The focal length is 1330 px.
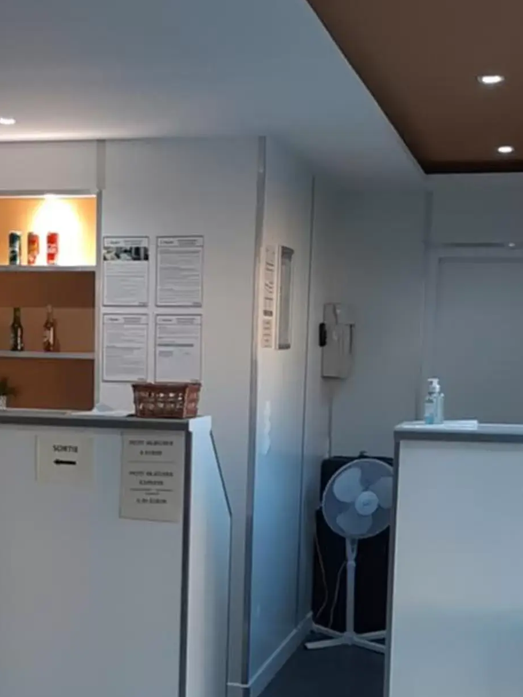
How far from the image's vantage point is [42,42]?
4245 millimetres

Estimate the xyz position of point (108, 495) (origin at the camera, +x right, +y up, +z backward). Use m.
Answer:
(-0.53, -0.51, -4.56)

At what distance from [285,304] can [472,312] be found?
5.90ft

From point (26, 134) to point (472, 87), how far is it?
1960mm

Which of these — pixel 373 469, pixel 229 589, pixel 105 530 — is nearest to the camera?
pixel 105 530

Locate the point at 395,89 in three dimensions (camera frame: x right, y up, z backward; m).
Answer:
(0.52, 1.01, -5.52)

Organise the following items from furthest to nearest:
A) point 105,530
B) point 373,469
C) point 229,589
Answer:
point 373,469, point 229,589, point 105,530

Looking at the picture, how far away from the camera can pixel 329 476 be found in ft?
24.1

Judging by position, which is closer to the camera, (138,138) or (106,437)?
(106,437)

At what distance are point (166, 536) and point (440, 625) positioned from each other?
3.15 ft

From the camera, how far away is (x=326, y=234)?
7758mm

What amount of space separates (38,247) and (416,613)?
118 inches

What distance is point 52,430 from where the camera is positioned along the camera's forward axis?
460 centimetres

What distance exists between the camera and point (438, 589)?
439 cm

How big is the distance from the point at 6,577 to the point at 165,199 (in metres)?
2.07

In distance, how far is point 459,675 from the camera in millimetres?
4364

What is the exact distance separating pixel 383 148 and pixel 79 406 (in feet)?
6.20

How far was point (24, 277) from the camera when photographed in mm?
6726

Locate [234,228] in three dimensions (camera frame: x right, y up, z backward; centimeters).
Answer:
(-13, 51, -588)

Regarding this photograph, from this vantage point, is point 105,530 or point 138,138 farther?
point 138,138

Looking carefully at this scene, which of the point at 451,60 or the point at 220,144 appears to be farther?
the point at 220,144

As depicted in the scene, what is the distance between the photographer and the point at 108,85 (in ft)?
16.0

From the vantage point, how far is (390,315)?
314 inches
